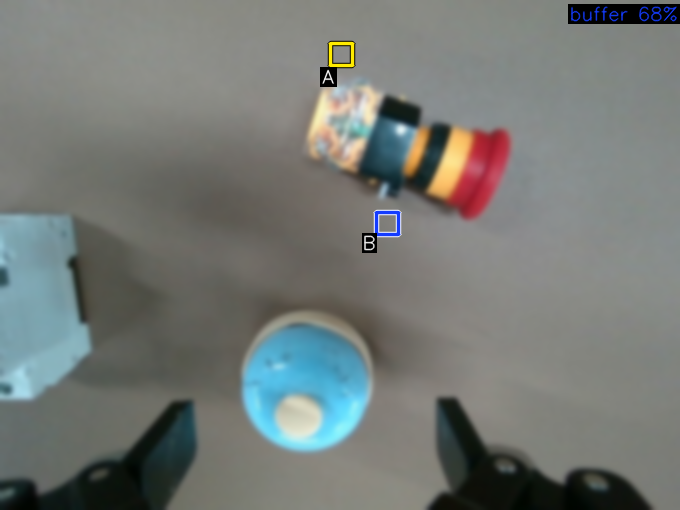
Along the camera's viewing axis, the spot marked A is 18 cm out.
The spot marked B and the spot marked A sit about 8 cm from each other.
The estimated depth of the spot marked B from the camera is 19 cm.
